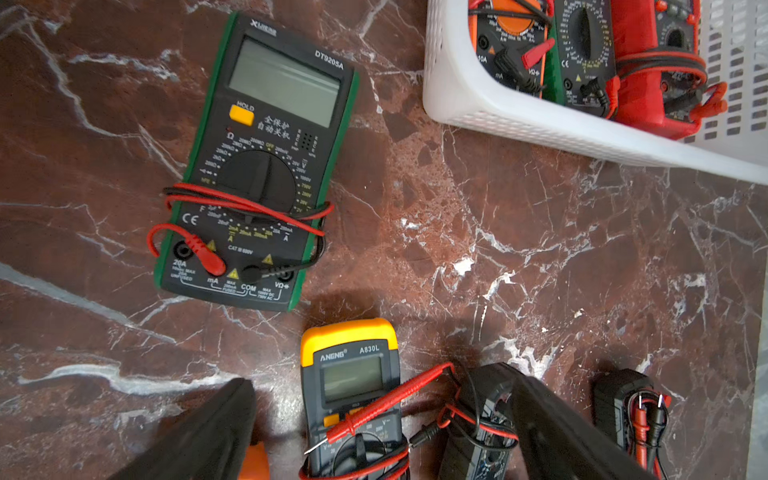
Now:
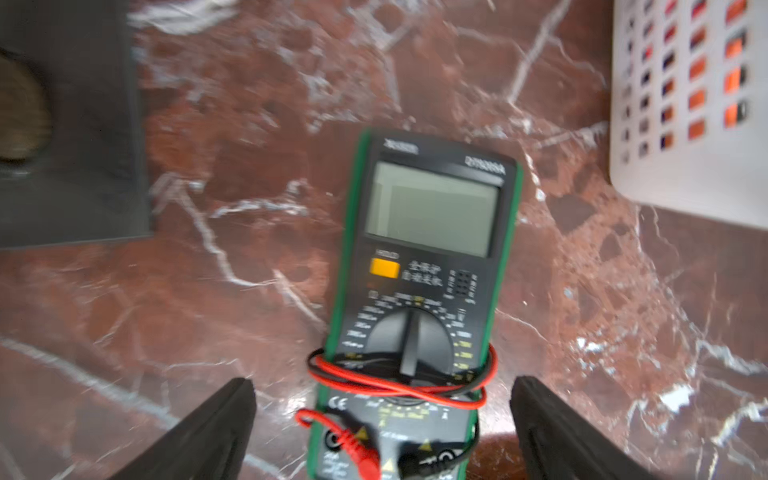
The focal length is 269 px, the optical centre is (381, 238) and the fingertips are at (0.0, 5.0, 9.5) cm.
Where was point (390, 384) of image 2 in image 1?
[239, 199]
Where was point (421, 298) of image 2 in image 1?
[272, 146]
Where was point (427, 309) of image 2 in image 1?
[277, 155]
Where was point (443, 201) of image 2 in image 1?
[296, 80]
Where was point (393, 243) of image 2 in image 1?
[251, 99]
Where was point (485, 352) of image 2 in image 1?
[322, 196]
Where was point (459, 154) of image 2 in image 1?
[310, 48]
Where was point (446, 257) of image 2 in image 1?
[295, 118]
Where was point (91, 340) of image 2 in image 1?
out of view
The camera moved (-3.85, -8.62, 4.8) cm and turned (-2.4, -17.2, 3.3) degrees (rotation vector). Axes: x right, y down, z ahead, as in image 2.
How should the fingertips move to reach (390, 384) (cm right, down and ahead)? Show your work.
Same point in image 1: (239, 199)
Lens distortion: small
Corrected for the turn = (239, 199) rotated by (2.4, 17.2, -3.3) degrees = (328, 197)
Disparity in y = 197 − 384 = -187 px
Pixels from centre = 197 − 238 = -41 px
Depth = (focal length × move down − pixels from centre × move ahead) ÷ disparity = (269 × (-8.62) − (-41) × 4.8) ÷ (-187) = (-2318.78 − (-196.8)) ÷ (-187) = -2121.98 ÷ (-187) = 11.3 cm
Right of the camera ≈ 0.4 cm
Down from the camera ≈ 5.7 cm
From the fingertips = (right, down, depth) − fingertips = (0.4, 5.7, 11.3) − (0.0, 5.0, 9.5) = (0.4, 0.7, 1.8) cm
Would closing now pinch that exact spot? maybe
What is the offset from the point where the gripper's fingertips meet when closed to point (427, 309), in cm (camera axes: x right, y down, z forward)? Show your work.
Same point in image 1: (277, 155)
Lens distortion: small
Corrected for the turn = (277, 155) rotated by (2.4, 17.2, -3.3) degrees = (357, 152)
Disparity in y = 152 − 309 = -157 px
Pixels from centre = 152 − 238 = -86 px
Depth = (focal length × move down − pixels from centre × move ahead) ÷ disparity = (269 × (-8.62) − (-86) × 4.8) ÷ (-157) = (-2318.78 − (-412.8)) ÷ (-157) = -1905.98 ÷ (-157) = 12.1 cm
Right of the camera ≈ 2.1 cm
Down from the camera ≈ 3.0 cm
From the fingertips = (right, down, depth) − fingertips = (2.1, 3.0, 12.1) − (0.0, 5.0, 9.5) = (2.1, -2.0, 2.6) cm
Would closing now pinch that exact spot? no
